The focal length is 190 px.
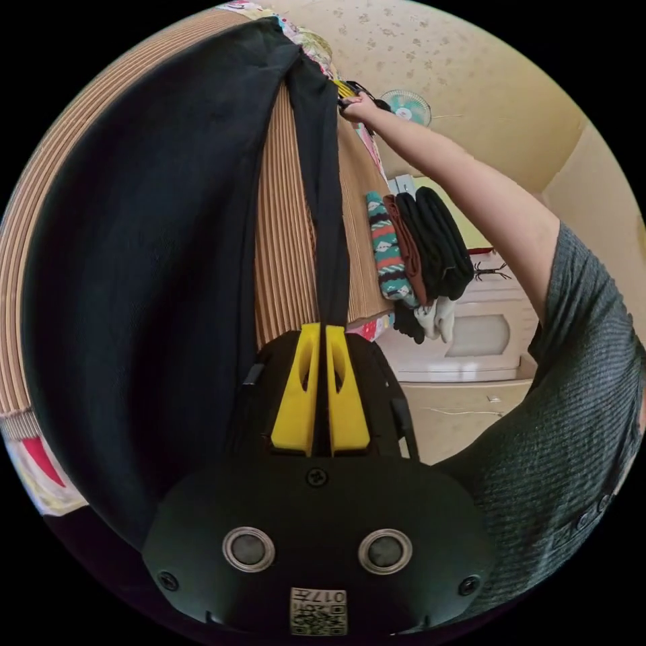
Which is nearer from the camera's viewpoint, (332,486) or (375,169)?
(332,486)

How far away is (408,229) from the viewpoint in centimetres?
50.3

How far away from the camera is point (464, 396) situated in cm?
127.6

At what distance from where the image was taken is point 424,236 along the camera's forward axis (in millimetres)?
480

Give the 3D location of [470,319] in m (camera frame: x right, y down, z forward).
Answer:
(1.845, -0.133, 2.022)

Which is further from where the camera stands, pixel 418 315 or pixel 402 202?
pixel 418 315

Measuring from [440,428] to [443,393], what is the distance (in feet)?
1.766

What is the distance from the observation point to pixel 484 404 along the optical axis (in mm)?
1061

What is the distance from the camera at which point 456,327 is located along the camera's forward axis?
82.70 inches

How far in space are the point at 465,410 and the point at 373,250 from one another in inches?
50.73

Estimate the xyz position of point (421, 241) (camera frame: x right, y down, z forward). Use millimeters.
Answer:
(282, -262, 487)

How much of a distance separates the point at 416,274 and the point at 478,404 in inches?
51.40

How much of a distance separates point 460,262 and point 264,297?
554mm

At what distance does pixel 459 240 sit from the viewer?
0.439 m

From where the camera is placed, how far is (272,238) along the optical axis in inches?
5.75

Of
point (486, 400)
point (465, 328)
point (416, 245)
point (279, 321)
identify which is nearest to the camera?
point (279, 321)

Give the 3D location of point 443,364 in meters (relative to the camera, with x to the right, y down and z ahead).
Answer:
(1.583, 0.469, 2.275)

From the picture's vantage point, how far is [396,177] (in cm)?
167.4

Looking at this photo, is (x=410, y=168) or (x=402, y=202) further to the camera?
(x=410, y=168)

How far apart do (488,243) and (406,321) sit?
1869 millimetres

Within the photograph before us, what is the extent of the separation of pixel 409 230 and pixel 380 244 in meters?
0.105

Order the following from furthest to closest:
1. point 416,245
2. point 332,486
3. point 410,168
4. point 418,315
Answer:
point 410,168 > point 418,315 > point 416,245 > point 332,486

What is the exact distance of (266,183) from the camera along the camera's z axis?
0.457 feet
